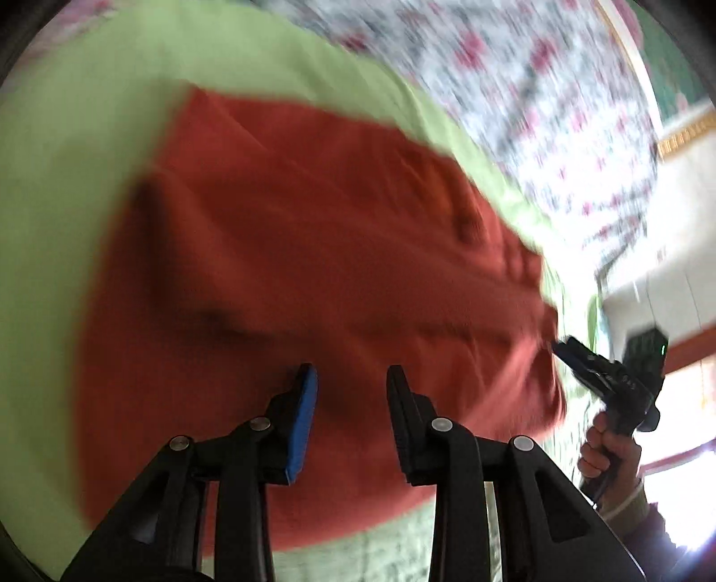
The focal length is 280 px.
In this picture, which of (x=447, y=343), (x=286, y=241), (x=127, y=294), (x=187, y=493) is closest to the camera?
(x=187, y=493)

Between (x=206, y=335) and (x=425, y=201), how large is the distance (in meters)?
0.195

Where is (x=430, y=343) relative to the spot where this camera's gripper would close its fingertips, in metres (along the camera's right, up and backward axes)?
(0.053, 0.007, -0.052)

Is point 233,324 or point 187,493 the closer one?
point 187,493

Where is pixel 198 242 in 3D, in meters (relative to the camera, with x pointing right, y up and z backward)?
(-0.071, 0.027, -0.111)

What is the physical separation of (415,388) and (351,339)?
0.055m

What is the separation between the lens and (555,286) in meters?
0.434

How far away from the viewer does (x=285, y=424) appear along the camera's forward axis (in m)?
0.078

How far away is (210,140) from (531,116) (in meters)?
0.395

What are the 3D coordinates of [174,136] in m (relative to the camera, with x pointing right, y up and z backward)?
(-0.103, 0.095, -0.112)

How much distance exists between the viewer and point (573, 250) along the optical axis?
1.755 ft

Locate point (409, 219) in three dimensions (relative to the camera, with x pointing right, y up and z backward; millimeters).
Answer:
(44, 65, -208)

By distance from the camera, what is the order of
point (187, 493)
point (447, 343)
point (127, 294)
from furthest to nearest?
point (447, 343) > point (127, 294) > point (187, 493)

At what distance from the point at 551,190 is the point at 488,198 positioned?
0.209 m

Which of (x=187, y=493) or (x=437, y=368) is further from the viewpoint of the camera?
(x=437, y=368)

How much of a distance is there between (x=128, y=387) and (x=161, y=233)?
7.3 cm

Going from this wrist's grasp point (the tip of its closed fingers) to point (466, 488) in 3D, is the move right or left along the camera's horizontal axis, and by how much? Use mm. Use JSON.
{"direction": "right", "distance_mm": 27}

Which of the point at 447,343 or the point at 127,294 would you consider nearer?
the point at 127,294

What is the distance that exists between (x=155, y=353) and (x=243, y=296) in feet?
0.164

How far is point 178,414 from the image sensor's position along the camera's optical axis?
9.6cm

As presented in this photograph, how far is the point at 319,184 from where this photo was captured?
170mm

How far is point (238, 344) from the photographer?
0.390 feet

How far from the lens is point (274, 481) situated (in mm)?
63

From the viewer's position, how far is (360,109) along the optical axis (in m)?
0.210

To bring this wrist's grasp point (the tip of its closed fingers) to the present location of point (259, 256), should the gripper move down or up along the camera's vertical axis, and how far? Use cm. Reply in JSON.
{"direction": "up", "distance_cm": 5.8}

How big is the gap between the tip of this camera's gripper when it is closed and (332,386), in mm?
13

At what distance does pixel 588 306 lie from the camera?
59.7 cm
